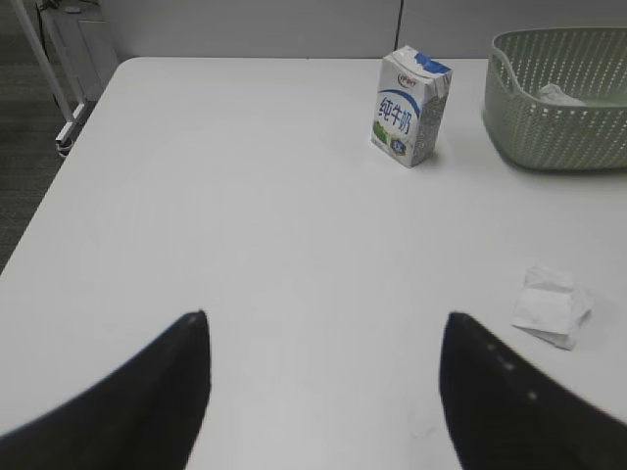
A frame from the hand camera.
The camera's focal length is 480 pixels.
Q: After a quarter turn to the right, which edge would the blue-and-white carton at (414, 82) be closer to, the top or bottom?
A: bottom
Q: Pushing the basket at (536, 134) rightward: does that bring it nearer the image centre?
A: no
